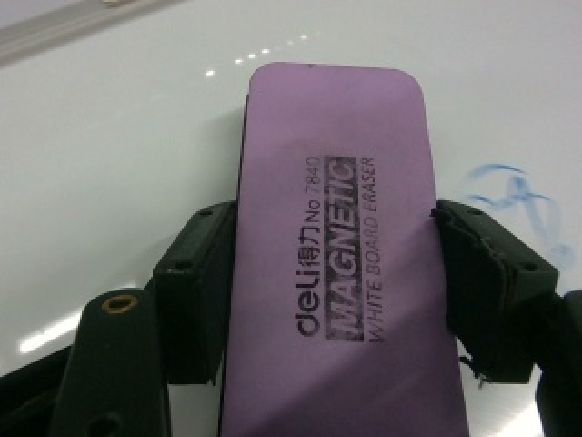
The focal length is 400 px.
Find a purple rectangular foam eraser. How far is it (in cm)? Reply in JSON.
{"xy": [342, 363], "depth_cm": 7.6}
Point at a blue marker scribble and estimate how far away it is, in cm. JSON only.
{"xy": [542, 213], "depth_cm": 13.3}
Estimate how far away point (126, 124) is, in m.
0.138
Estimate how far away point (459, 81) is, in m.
0.154
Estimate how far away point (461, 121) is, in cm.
14.6
